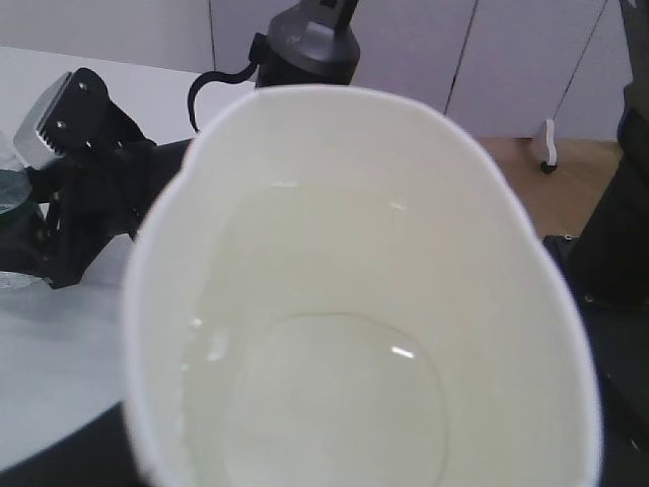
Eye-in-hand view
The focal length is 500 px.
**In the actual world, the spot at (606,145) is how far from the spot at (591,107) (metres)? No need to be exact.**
0.27 m

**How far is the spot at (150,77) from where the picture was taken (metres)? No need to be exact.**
0.66 m

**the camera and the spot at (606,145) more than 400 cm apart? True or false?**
false

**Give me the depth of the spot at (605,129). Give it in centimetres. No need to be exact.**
212 cm

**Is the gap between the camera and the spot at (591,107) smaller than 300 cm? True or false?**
true

